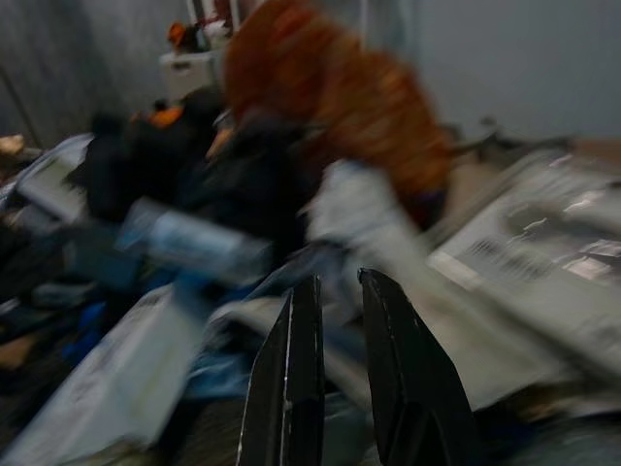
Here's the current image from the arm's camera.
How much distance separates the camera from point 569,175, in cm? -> 16.6
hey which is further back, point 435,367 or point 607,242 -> point 607,242
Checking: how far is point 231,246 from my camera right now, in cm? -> 16.2
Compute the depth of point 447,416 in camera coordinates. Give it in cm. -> 6.3
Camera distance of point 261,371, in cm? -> 7.4
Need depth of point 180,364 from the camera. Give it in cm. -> 17.6
